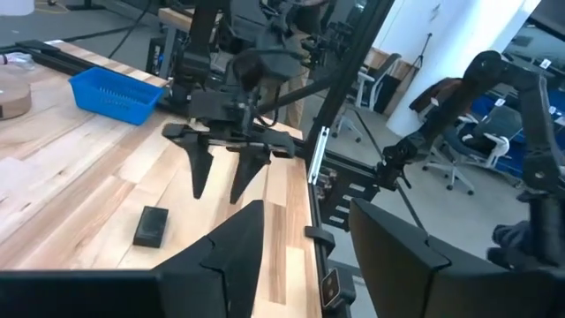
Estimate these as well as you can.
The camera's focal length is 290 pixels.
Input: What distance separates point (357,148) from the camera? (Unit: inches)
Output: 143.1 inches
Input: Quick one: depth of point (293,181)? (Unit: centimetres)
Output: 68.8 centimetres
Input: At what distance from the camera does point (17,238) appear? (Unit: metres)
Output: 0.337 metres
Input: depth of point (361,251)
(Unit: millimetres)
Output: 93 millimetres
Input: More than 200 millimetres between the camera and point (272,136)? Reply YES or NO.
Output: YES
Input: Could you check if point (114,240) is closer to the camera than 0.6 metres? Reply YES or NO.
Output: YES
